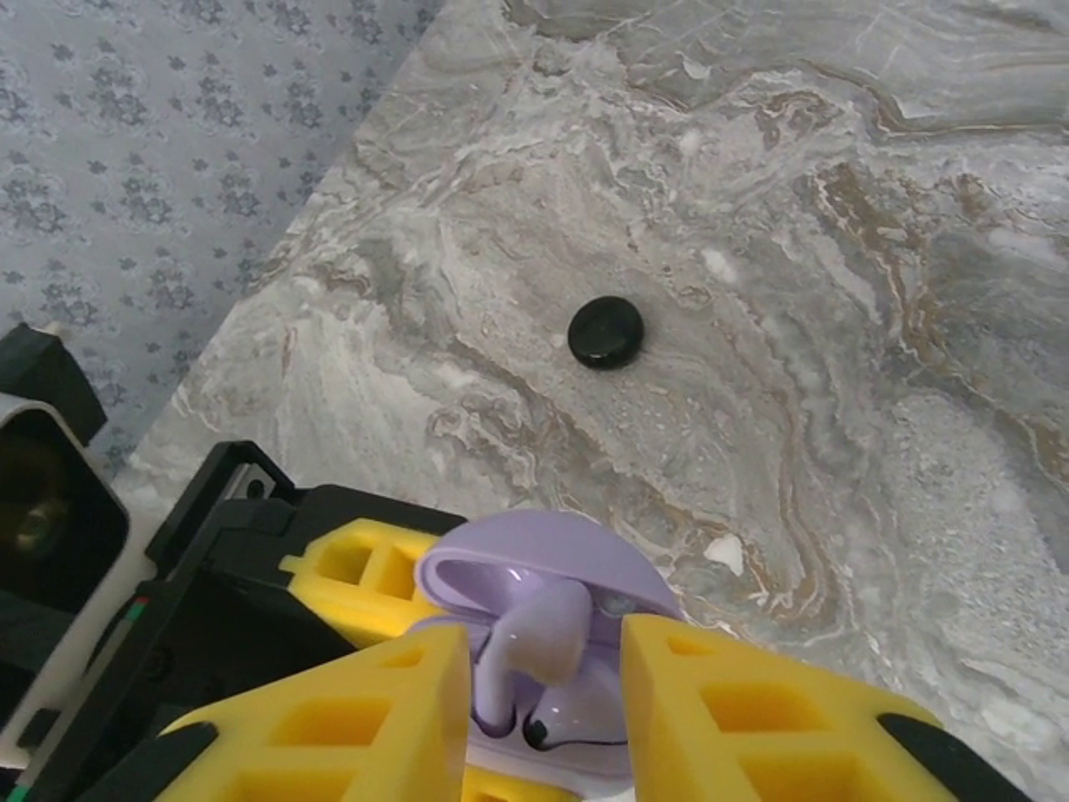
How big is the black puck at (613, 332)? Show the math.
Physical span ≈ 4.8 cm
Endpoints: (568, 332), (643, 332)
Span in pixels = 643 − 568 = 75 px
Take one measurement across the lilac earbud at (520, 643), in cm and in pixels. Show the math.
Physical span ≈ 1.3 cm
Endpoints: (500, 619), (555, 684)
Span in pixels = √((555 − 500)² + (684 − 619)²) = 85 px
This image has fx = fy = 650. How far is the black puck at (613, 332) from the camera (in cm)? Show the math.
Depth = focal length × physical span / span in pixels = 650 × 4.8 / 75 = 41.6 cm
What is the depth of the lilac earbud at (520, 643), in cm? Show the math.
Depth = focal length × physical span / span in pixels = 650 × 1.3 / 85 = 9.9 cm
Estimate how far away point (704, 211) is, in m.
0.432
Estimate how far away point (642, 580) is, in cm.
11.0
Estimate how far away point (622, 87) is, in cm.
51.5
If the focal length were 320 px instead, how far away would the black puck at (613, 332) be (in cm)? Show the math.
Depth = focal length × physical span / span in pixels = 320 × 4.8 / 75 = 20.5 cm
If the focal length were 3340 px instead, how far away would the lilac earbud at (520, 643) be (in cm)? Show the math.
Depth = focal length × physical span / span in pixels = 3340 × 1.3 / 85 = 51.1 cm
